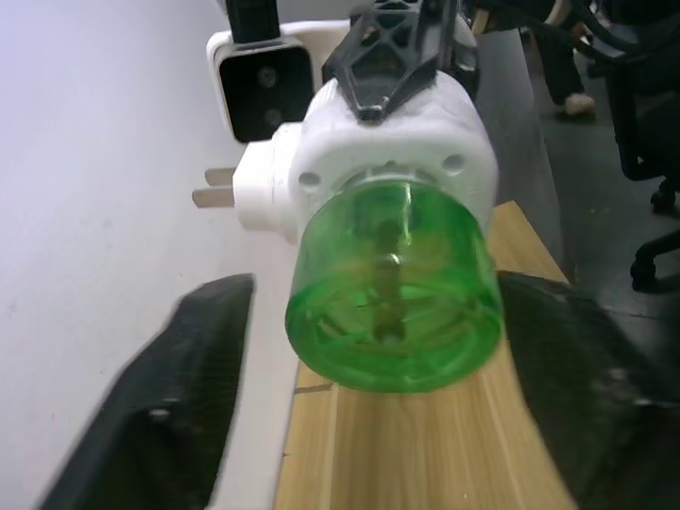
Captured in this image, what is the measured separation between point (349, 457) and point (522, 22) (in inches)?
14.78

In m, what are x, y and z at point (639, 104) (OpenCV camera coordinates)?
(0.624, -0.310, 0.855)

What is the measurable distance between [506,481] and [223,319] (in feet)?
1.022

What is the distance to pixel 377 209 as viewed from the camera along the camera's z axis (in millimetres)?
88

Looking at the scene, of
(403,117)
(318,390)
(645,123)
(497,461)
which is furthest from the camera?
(645,123)

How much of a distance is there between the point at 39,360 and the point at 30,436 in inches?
1.86

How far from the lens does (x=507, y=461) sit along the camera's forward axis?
316 millimetres

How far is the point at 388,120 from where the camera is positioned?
0.318 ft

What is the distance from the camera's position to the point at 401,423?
15.47 inches

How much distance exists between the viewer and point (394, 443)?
379 millimetres

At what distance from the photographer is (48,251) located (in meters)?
0.312

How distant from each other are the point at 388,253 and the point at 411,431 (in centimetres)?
34.6

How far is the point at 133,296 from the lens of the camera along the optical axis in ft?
1.220

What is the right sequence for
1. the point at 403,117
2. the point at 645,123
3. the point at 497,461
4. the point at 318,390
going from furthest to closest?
the point at 645,123
the point at 318,390
the point at 497,461
the point at 403,117

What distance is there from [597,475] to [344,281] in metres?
0.052

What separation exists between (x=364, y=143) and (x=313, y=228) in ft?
0.076

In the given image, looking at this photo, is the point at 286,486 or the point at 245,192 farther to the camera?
the point at 286,486

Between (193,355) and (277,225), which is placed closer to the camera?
(193,355)

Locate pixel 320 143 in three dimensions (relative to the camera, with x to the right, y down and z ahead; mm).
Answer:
(-4, -25, 97)

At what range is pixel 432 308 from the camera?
8.2 cm

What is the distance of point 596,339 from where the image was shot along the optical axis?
0.217 ft

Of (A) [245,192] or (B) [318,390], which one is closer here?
(A) [245,192]

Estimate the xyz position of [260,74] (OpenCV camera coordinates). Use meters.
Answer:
(-0.032, -0.074, 0.172)
